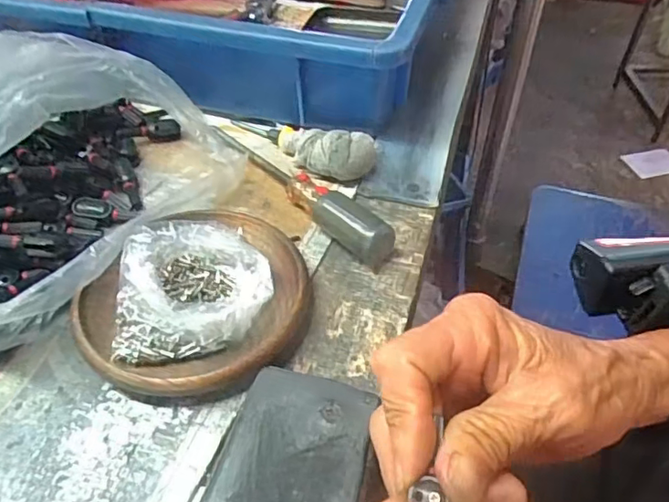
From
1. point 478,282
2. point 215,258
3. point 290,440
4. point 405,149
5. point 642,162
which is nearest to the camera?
point 290,440

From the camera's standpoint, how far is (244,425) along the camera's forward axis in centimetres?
24.4

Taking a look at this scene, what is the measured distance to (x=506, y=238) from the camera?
127.7cm

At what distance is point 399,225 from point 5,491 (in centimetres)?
23.8

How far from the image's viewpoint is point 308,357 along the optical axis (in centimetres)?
28.0

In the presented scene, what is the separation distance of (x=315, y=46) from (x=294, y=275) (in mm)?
146

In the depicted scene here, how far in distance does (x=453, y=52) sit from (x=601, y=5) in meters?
2.020

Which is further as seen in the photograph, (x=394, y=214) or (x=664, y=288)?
(x=394, y=214)

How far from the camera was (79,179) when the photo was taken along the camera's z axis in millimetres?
348

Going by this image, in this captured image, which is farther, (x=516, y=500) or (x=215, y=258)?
(x=215, y=258)

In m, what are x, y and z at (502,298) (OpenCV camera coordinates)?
(0.339, 0.097, 1.139)

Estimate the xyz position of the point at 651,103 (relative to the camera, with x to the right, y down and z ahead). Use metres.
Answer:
(0.935, -0.435, 1.657)

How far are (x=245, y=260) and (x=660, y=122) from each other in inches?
60.80

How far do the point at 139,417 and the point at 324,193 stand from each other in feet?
0.523

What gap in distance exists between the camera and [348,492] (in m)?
0.222

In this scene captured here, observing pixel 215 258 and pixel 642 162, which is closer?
pixel 215 258

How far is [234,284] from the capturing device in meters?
0.298

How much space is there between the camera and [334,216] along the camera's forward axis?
0.330 m

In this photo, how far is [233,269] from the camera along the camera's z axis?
0.993 feet

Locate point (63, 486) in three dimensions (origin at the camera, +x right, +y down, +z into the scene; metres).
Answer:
(-0.112, 0.098, 0.237)

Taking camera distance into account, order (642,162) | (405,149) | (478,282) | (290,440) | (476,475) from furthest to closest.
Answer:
(642,162) → (478,282) → (405,149) → (290,440) → (476,475)

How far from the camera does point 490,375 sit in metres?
0.199

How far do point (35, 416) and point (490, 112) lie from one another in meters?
1.353
